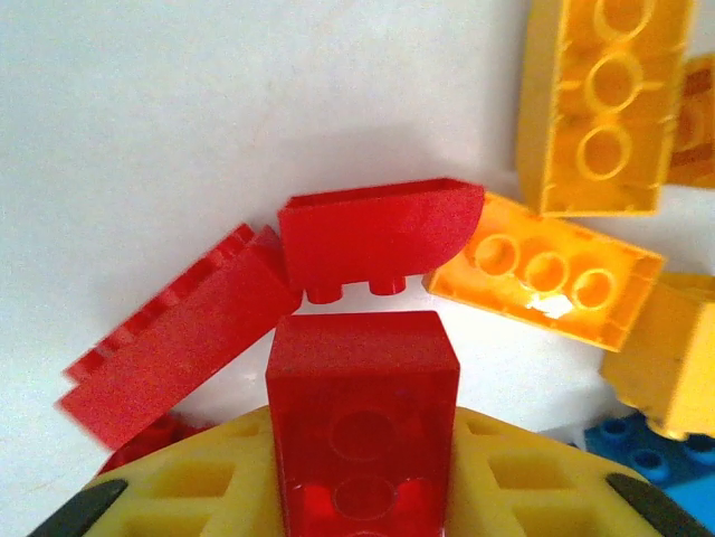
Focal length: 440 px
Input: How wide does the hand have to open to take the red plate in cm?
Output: 2.3 cm.
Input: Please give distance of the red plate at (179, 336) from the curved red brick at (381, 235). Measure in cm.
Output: 5.4 cm.
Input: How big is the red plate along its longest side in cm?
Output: 6.6 cm.
